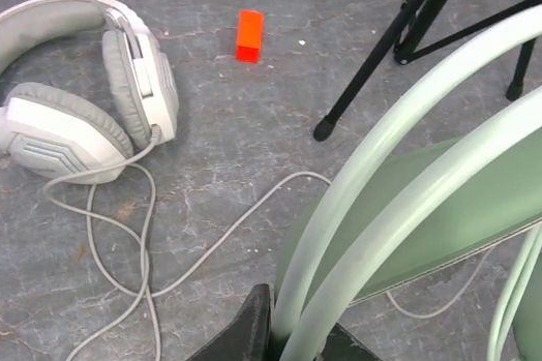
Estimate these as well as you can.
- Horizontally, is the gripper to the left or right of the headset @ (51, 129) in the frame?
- right
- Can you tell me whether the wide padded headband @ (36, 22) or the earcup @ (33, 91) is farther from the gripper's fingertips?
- the wide padded headband
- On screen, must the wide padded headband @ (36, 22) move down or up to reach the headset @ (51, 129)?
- down
